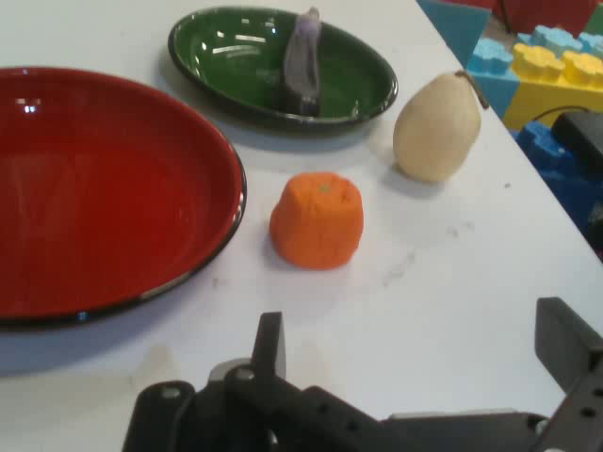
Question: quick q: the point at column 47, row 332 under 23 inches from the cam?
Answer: yes

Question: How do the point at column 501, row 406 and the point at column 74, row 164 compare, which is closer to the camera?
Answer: point at column 501, row 406

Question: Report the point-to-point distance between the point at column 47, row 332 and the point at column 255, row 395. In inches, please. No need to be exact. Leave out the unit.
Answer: 9

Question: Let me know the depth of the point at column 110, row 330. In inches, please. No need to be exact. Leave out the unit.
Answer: 13

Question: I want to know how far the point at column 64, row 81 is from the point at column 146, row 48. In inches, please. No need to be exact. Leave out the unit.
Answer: 6

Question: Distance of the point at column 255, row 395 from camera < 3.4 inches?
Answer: no

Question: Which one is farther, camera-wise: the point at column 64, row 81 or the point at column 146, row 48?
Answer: point at column 146, row 48

